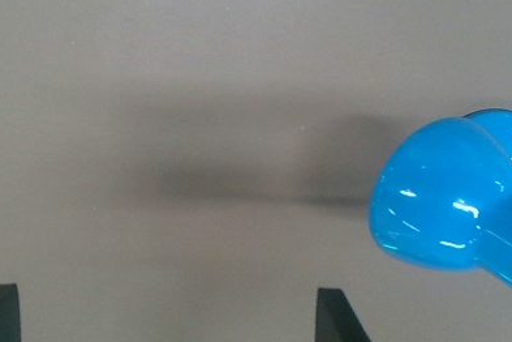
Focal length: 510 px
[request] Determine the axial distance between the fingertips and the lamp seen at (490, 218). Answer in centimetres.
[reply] The approach-axis offset between the TCP and the lamp seen at (490, 218) is 14.1 centimetres.
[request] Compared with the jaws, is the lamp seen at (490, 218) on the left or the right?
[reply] The lamp seen at (490, 218) lies to the gripper's right.
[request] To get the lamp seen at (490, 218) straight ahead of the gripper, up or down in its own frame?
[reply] To aim directly at the lamp seen at (490, 218), the end effector must shift, in its own frame, down.
